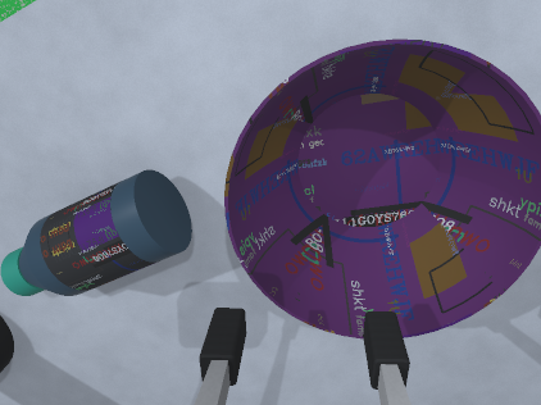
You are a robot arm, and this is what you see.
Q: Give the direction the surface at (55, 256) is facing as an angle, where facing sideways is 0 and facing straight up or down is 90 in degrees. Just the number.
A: 73
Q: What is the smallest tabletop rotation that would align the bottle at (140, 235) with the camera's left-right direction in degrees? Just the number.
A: 27
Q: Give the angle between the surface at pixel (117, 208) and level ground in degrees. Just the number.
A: 41
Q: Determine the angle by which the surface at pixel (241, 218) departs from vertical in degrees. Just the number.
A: 15
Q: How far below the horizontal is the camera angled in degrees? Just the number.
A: 64
